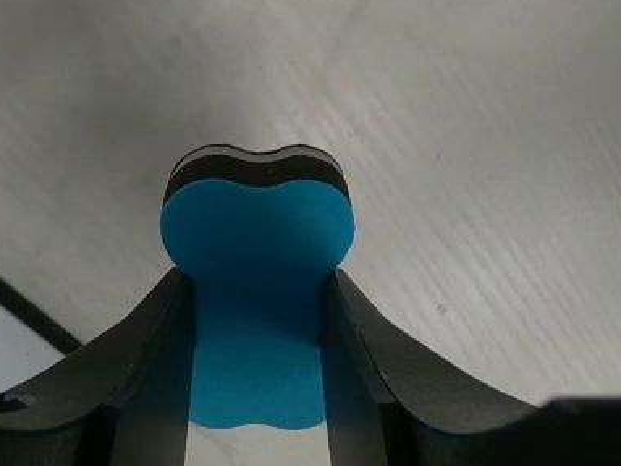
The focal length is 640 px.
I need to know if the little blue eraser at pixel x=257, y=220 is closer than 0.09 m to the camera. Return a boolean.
False
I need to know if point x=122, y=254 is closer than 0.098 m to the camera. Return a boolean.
False
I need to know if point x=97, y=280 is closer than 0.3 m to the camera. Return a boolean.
True
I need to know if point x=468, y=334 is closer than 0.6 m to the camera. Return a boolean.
True
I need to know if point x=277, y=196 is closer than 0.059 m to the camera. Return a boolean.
False
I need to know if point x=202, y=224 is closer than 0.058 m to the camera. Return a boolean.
False
